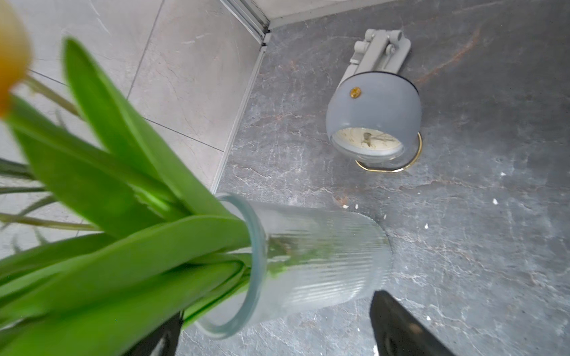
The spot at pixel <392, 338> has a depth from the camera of 3 in.
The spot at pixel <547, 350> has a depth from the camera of 7 in.
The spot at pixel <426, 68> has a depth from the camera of 10 in.
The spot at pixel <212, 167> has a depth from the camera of 21 in.
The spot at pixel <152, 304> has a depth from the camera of 3 in.
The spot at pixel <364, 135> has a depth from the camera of 9 in.
